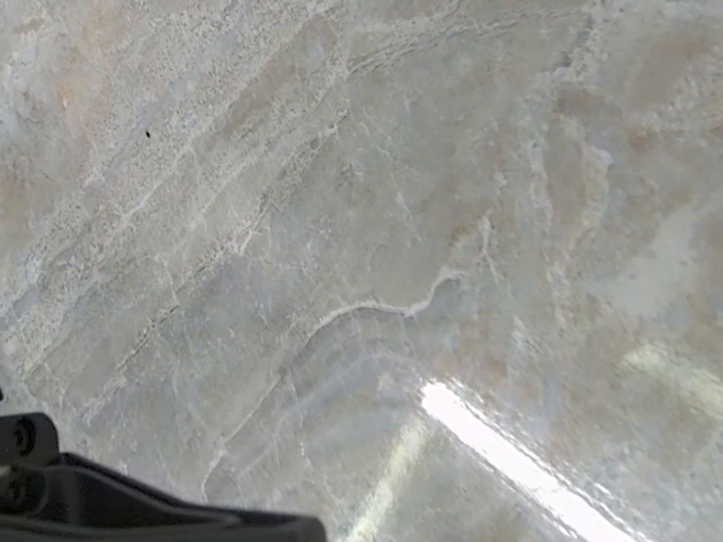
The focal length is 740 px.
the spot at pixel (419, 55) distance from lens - 256 mm.
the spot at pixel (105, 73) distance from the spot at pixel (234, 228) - 108 mm.
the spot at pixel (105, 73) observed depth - 344 mm.
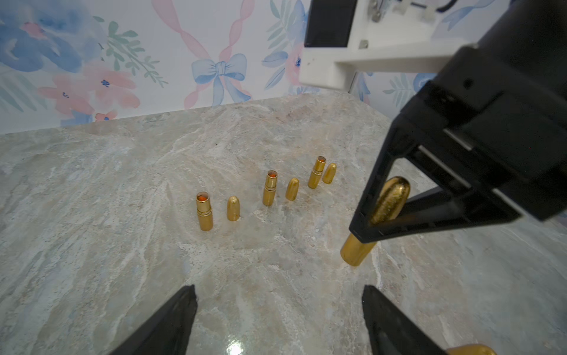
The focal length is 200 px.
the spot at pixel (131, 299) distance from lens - 215 mm.
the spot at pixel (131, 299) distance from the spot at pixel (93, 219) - 128 mm.
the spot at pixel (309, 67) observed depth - 135 mm.
